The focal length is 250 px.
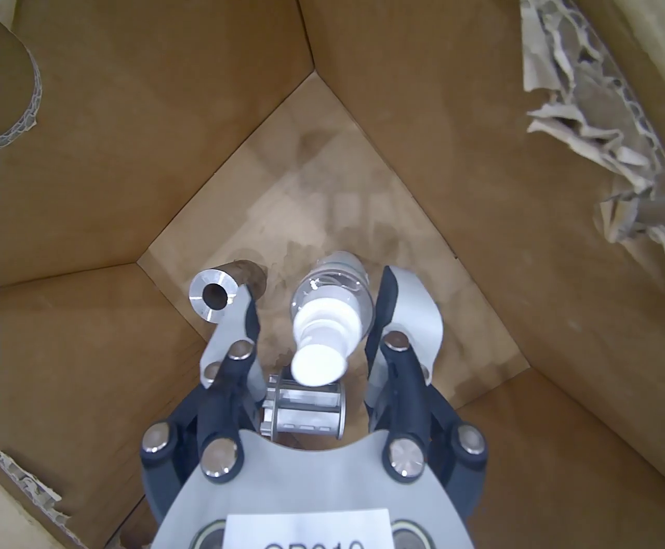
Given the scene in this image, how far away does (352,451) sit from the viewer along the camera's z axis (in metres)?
0.061

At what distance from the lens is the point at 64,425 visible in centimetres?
11.8

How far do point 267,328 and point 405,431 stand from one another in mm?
176

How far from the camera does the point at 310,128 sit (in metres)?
0.184

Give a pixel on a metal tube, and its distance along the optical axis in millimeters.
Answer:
(213, 300), 175 millimeters

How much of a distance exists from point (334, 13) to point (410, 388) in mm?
140

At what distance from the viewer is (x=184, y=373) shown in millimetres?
196

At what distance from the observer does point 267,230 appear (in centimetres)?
20.5

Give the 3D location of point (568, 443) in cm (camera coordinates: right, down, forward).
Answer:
(15.0, 10.5, 14.4)

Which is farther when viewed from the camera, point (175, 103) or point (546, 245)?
point (175, 103)

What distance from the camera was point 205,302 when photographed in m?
0.169

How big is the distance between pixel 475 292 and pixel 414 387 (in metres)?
0.155

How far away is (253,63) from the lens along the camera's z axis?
5.04 inches

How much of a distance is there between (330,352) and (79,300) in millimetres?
188

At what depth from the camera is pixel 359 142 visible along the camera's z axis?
182mm

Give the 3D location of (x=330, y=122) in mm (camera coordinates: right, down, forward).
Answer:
(2, -111, 181)

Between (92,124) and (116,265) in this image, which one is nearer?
(92,124)

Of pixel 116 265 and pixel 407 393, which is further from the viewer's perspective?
pixel 116 265

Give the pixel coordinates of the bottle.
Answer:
[336,283]
